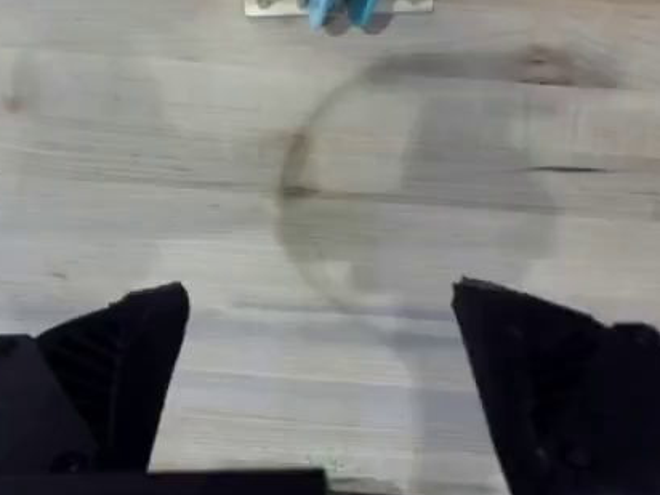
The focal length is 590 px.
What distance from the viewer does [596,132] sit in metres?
0.42

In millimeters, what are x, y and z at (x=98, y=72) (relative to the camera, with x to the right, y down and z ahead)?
(-166, -125, 418)

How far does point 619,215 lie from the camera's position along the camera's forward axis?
0.44 meters

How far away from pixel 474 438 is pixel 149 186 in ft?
1.06

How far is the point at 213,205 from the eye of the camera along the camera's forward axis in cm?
43.7

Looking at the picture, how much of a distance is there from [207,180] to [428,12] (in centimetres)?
19.5

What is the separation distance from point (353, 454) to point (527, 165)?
0.27 meters

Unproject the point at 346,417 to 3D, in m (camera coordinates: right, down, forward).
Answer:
(0.013, 0.137, 0.471)

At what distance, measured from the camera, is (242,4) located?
40.8 cm

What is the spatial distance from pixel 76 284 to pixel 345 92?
0.25 m

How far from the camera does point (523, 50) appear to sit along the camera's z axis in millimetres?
414

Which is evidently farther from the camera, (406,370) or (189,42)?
(406,370)

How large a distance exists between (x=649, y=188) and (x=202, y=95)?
0.33 meters

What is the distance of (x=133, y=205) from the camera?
0.44 meters

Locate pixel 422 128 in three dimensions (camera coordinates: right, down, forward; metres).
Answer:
(0.066, -0.086, 0.425)

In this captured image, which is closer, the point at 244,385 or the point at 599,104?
the point at 599,104

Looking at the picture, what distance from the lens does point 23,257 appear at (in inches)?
17.54

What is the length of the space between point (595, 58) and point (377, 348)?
0.26 metres

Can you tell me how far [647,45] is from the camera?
16.26 inches

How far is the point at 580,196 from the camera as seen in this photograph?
43.5cm

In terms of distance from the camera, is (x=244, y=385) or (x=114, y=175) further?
(x=244, y=385)
